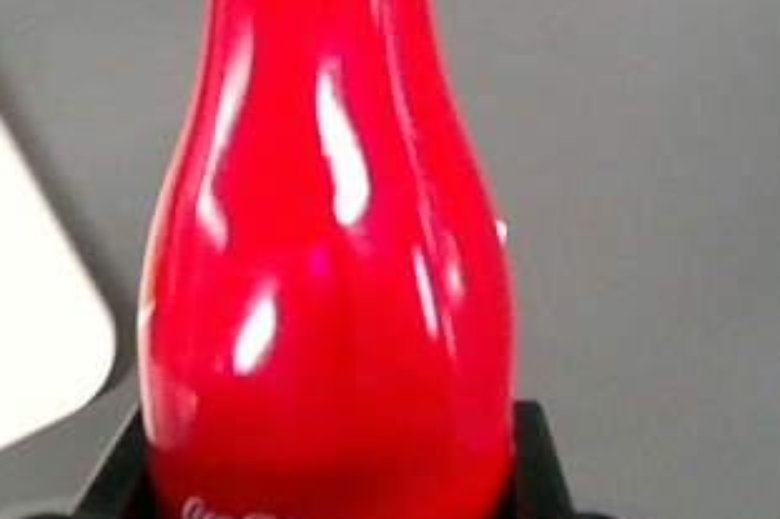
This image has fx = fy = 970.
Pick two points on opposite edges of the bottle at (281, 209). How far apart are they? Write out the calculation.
Actual span ≈ 3.9 cm
Edges: (159, 209), (490, 209)
Apparent span = 490 - 159 = 331 px
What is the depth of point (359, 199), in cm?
10.5
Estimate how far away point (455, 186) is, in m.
0.111
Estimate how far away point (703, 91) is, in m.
0.424
